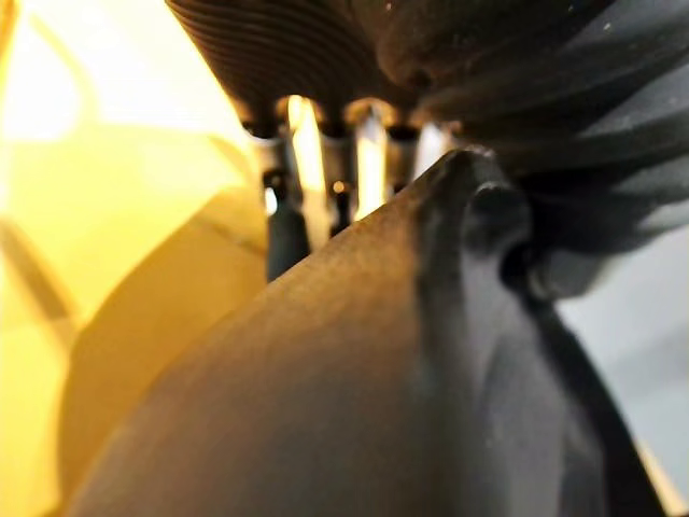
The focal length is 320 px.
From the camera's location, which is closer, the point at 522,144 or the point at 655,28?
the point at 655,28

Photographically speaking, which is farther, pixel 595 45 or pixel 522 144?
pixel 522 144

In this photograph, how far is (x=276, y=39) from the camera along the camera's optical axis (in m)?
0.067

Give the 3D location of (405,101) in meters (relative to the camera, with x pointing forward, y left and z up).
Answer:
(0.078, -0.012, 0.040)

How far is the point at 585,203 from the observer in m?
0.067

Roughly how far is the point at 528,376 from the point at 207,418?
2.34 inches

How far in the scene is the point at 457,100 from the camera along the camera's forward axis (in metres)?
0.068

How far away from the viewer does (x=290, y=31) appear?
65 mm

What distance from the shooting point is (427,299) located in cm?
4.7

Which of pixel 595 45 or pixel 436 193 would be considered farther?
pixel 436 193

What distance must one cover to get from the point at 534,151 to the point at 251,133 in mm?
77

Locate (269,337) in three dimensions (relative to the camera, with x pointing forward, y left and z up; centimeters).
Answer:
(6.5, 1.7, -1.4)

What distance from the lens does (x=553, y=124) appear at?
2.41 inches

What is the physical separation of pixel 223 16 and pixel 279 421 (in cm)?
7.6

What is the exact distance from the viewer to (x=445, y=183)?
70 mm

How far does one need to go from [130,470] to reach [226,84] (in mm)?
84

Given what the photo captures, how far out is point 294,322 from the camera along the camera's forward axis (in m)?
0.063

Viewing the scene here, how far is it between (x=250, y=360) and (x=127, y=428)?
3.3 centimetres

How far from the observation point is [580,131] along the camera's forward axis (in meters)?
0.060

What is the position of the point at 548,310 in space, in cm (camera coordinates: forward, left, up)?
(8.0, -4.7, -1.0)

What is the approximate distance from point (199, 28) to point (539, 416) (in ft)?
0.333
